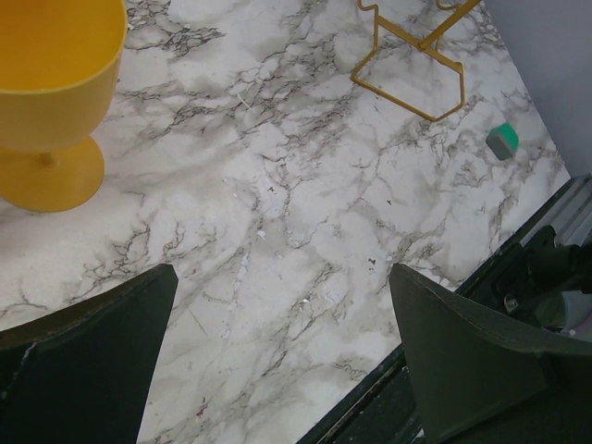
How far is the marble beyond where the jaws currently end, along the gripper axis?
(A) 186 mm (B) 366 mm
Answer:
A
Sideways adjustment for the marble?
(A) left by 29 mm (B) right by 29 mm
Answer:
A
